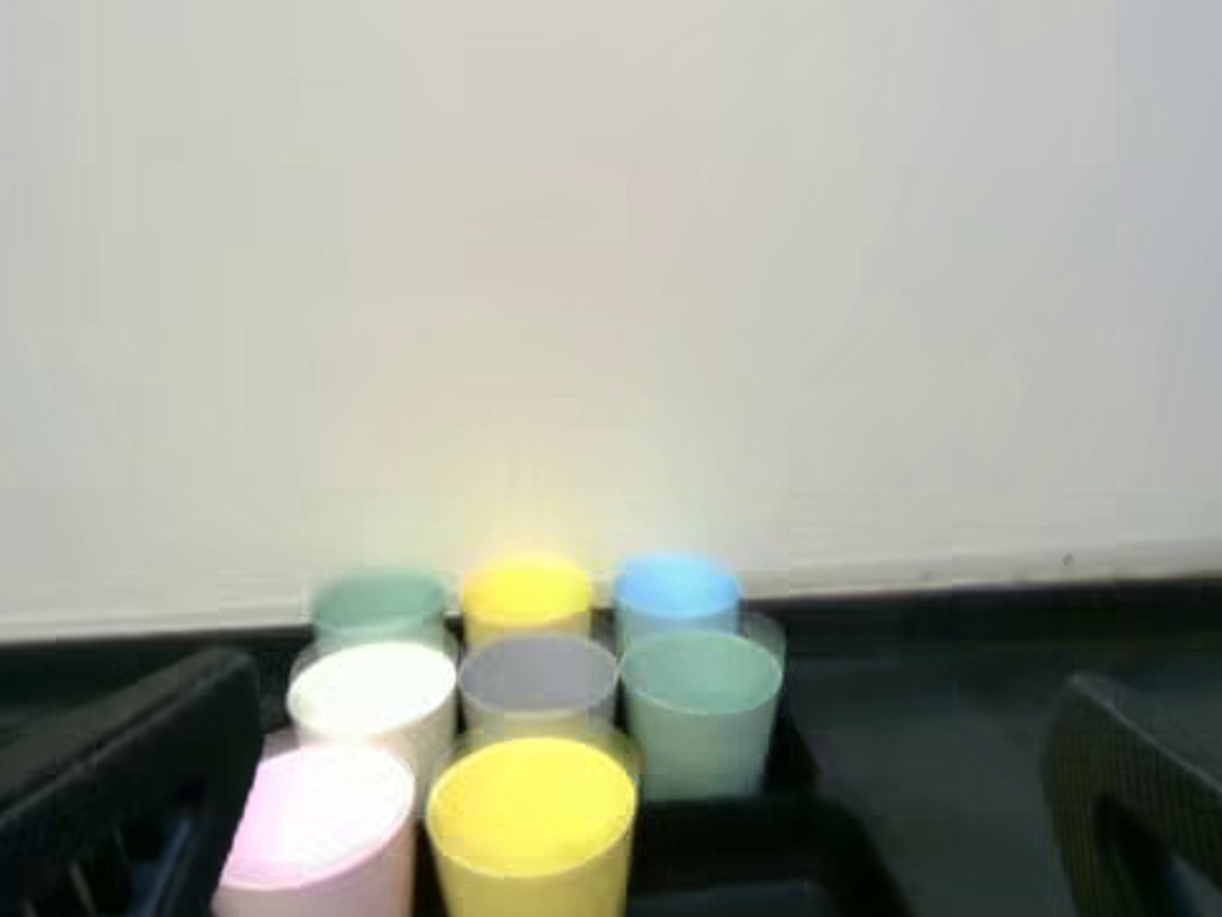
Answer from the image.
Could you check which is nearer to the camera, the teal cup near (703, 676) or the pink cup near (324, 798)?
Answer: the pink cup
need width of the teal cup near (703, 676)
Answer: around 2.6 inches
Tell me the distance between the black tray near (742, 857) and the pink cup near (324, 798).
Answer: around 7.2 inches
